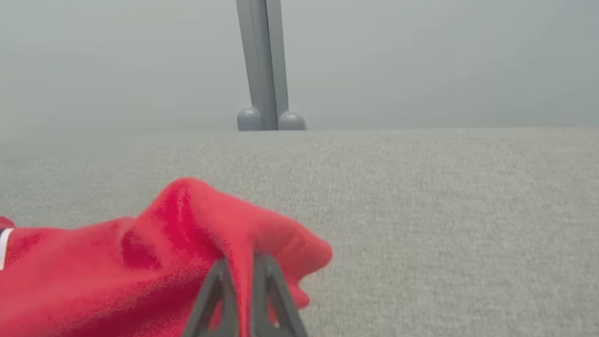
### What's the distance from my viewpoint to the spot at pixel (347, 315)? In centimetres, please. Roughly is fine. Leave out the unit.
19

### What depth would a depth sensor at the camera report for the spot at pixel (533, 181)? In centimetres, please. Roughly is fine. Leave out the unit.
28

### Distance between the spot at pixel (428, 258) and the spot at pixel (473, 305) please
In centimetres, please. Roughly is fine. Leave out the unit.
3

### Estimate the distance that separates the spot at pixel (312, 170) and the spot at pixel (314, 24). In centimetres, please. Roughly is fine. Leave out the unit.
35

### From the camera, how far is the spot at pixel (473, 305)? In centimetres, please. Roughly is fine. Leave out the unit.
19

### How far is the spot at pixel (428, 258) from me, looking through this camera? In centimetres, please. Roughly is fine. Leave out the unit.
22

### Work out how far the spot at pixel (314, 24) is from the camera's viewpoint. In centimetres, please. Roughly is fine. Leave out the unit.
60

